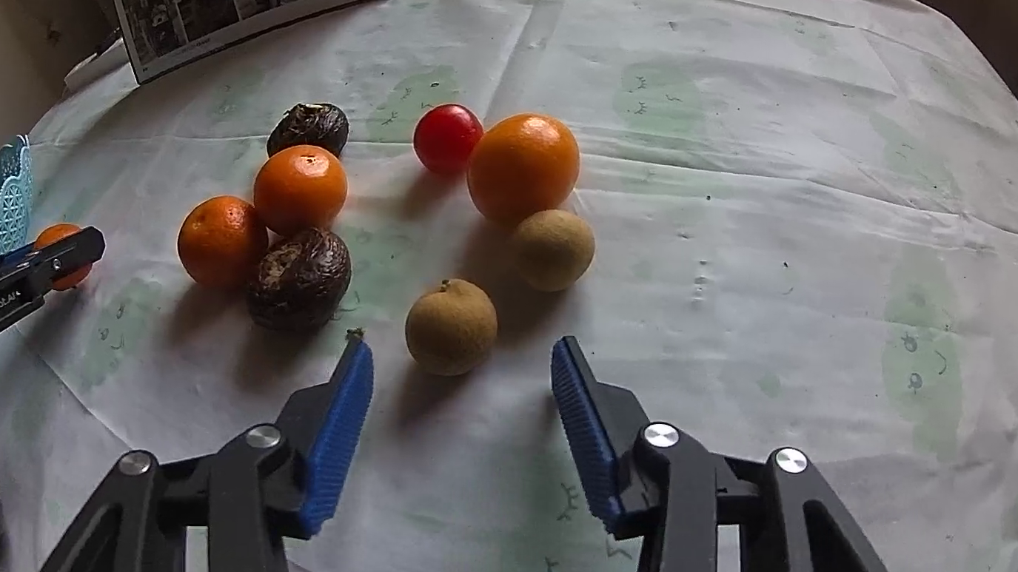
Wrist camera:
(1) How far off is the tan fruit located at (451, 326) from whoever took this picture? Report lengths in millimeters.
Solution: 121 millimeters.
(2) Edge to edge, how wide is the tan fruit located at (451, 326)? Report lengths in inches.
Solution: 1.1 inches or so.
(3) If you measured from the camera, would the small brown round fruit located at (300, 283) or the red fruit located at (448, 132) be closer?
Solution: The small brown round fruit is nearer the lens.
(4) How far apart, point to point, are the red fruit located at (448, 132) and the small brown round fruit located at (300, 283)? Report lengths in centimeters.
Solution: Looks like 8.2 centimeters.
